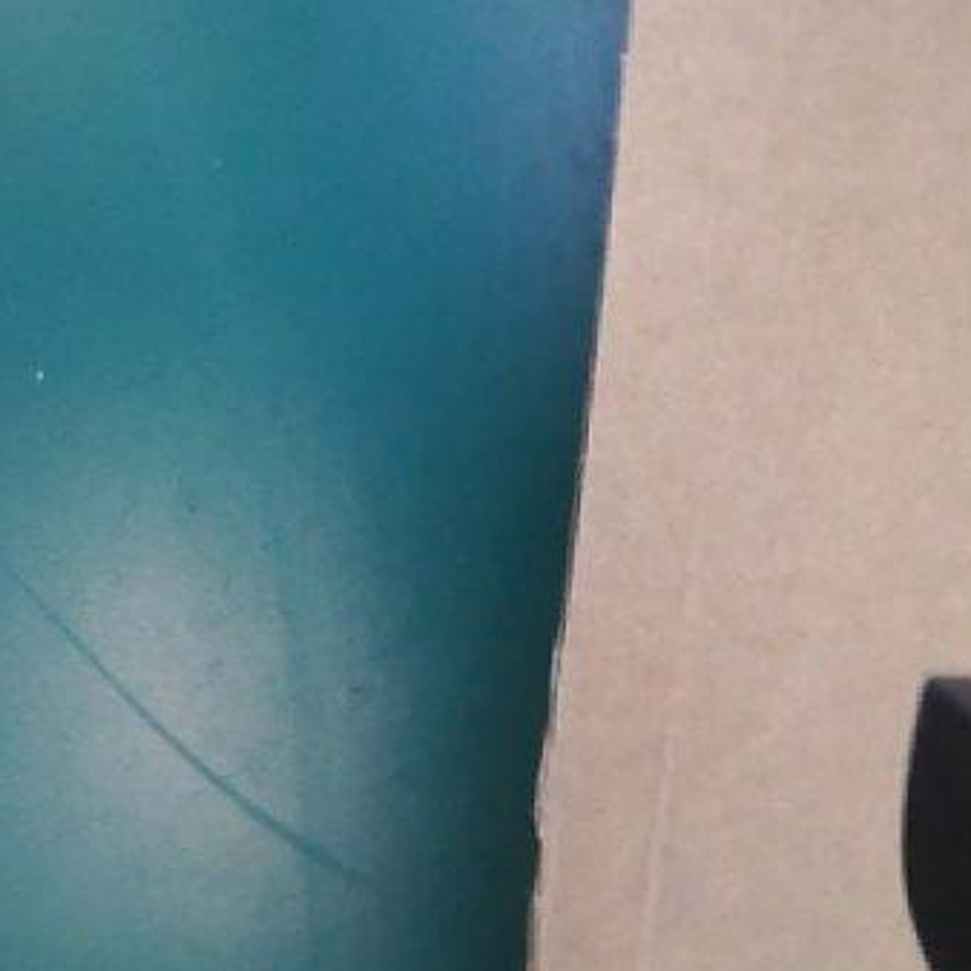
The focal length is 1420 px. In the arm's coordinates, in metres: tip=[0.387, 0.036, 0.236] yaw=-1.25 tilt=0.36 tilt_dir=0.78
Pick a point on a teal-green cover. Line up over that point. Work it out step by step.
Teal-green cover: at (50, 228)
Spot straight below the gripper: (545, 551)
Offset right in the picture ≈ -0.101 m
Offset up in the picture ≈ 0.068 m
Picture right, in the arm's axes = (cos(yaw), sin(yaw)) = (cos(-1.25), sin(-1.25)) = (0.315, -0.949)
Picture up, in the arm's axes = (-sin(yaw), cos(yaw)) = (0.949, 0.315)
Move = offset right × picture right + offset up × picture up = -0.101 × (0.315, -0.949) + 0.068 × (0.949, 0.315) = (0.033, 0.117) m
Goal = tip + move = (0.387, 0.036) + (0.033, 0.117) = (0.420, 0.153) m
Length of the move = √(0.033² + 0.117²) = 0.122 m
Lined up to begin with (within 0.02 m)? 0.122 ≥ 0.02, so no
